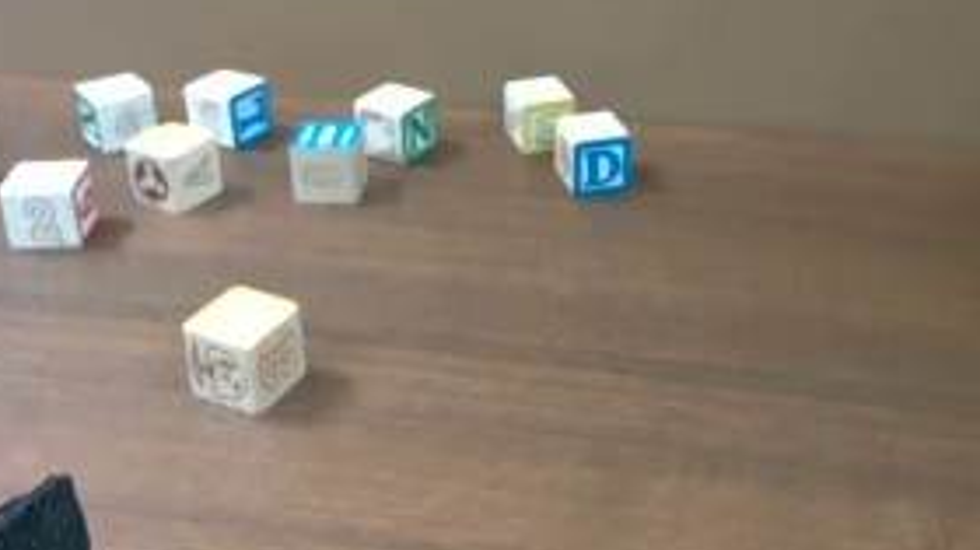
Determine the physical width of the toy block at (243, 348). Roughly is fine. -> 4 centimetres
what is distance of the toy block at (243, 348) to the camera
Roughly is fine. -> 39 centimetres
